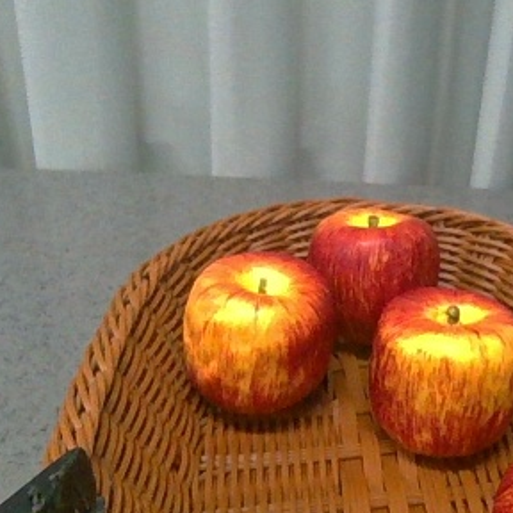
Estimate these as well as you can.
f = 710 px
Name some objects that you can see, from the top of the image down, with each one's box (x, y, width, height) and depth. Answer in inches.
- red apple: [308, 207, 132, 139]; 13.3 in
- red apple: [183, 253, 154, 162]; 11.5 in

